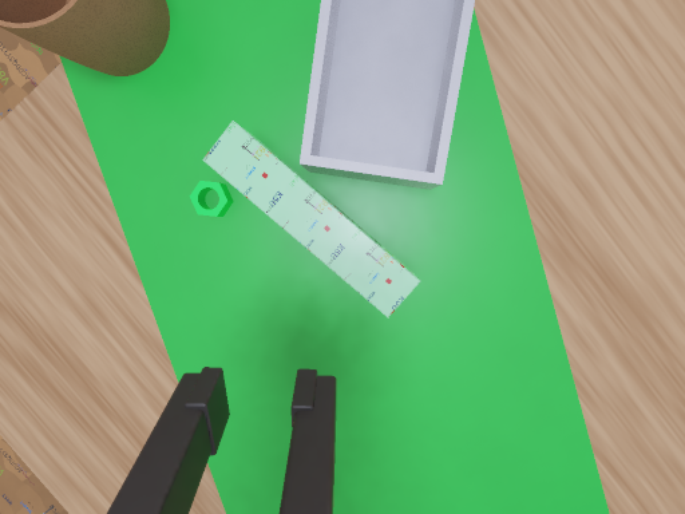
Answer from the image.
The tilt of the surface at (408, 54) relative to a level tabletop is 0°.
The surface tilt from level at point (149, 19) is 85°.
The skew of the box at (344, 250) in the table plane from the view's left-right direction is 40°.
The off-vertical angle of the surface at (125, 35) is 4°.
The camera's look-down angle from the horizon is 83°.
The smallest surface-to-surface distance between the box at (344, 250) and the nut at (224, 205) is 0.4 in.
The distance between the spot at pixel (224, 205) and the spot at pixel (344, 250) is 4.1 in.
